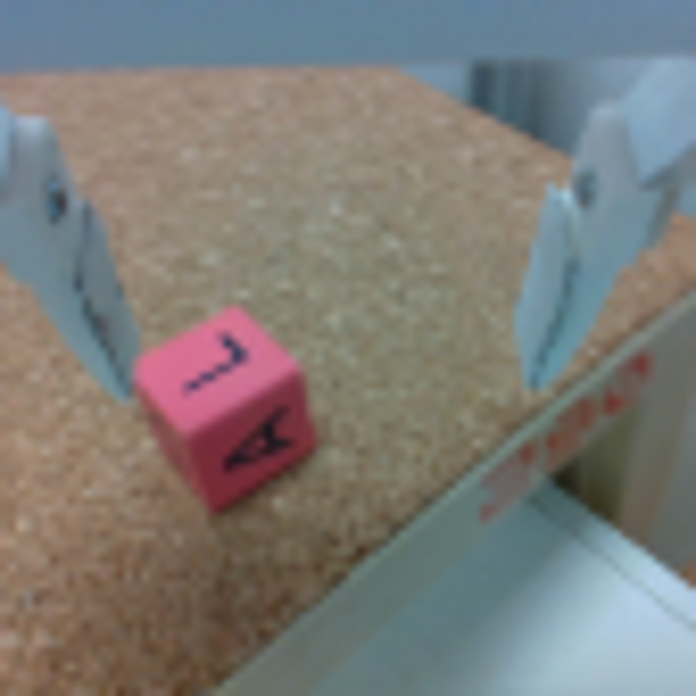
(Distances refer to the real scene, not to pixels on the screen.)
Between the spot at pixel 294,484 and the spot at pixel 161,476, the distance is 39 millimetres.
By my estimate, the spot at pixel 418,426 is 254 millimetres from the camera.
From where the picture was taken, the spot at pixel 161,476 is about 251 millimetres away.
The spot at pixel 650,493 sits 379 millimetres from the camera.
Comparing the spot at pixel 294,484 and the spot at pixel 178,285, the smaller distance from the camera belongs to the spot at pixel 294,484.
The distance between the lens and the spot at pixel 534,227 is 309 millimetres.
